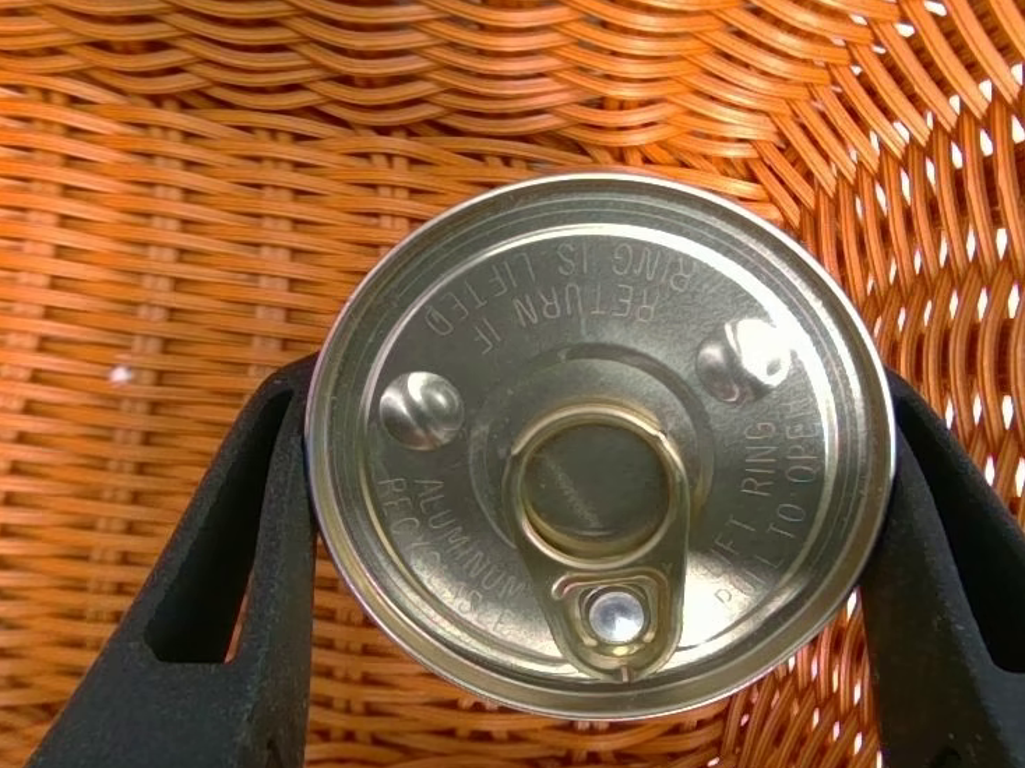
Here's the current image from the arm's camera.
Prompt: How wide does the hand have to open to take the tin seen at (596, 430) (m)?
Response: 0.066

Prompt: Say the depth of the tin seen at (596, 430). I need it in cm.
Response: 9.9

